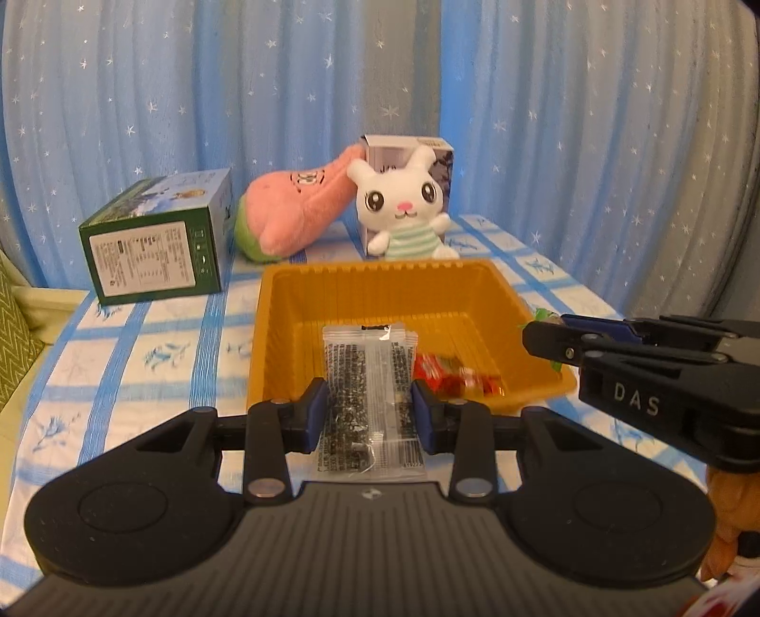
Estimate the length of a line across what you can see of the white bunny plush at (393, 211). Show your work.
Actual span ~ 12.3 cm
Endpoints: (359, 219), (442, 200)
Apparent span = sqrt((442 - 359)**2 + (219 - 200)**2) = 85 px
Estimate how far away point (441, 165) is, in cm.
52.2
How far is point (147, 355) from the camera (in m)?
0.357
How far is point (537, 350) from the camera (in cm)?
17.3
